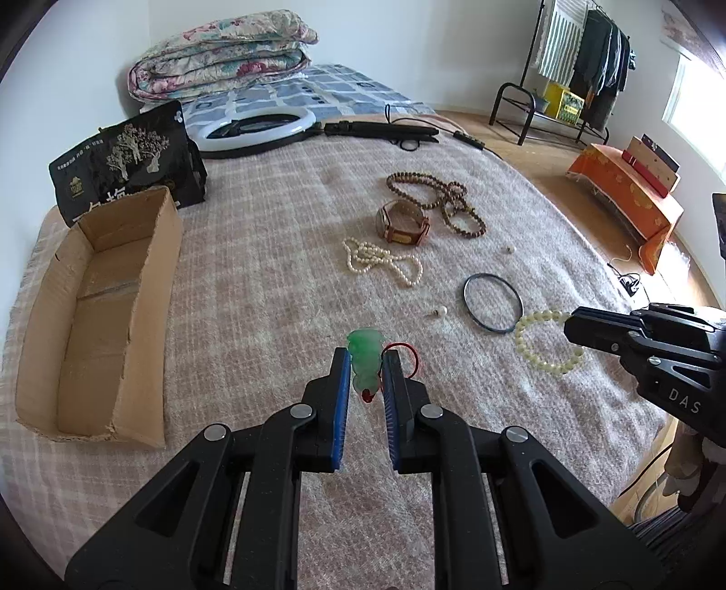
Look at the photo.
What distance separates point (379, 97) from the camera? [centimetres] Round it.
73
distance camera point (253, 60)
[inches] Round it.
29
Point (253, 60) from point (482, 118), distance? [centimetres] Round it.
169
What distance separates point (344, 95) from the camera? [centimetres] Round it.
70
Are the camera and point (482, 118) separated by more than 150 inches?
no
